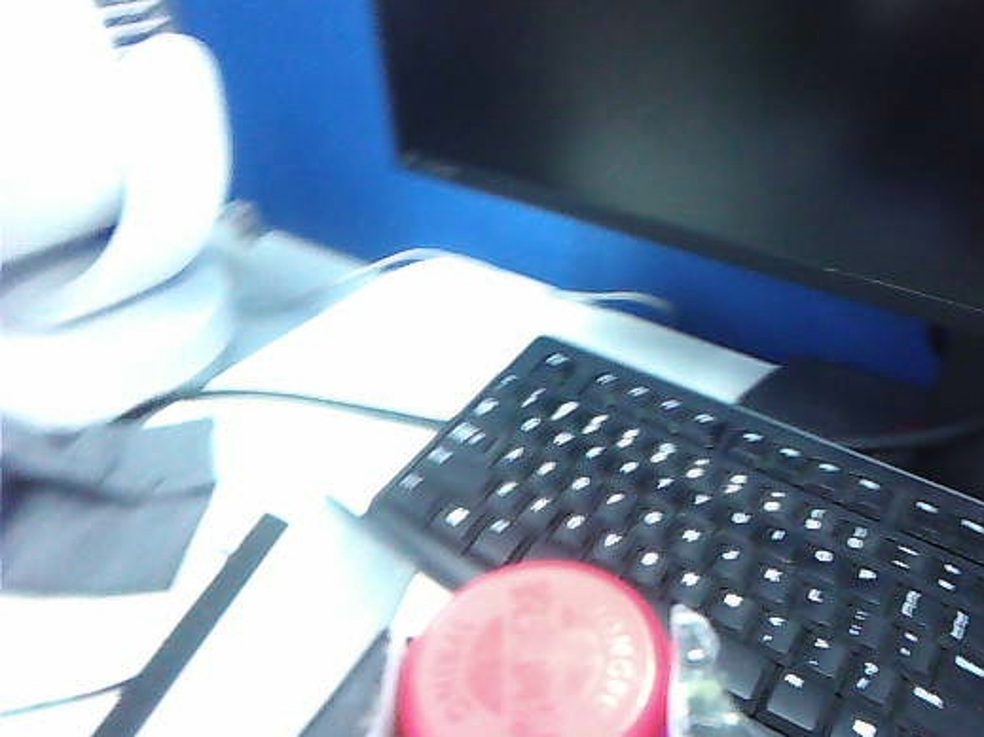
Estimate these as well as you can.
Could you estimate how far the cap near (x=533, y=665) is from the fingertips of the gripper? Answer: 10 mm
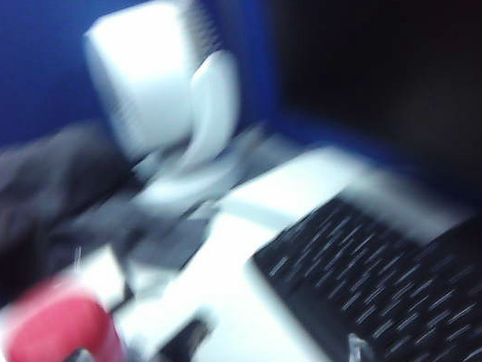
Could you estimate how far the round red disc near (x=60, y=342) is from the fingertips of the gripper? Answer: 61 mm
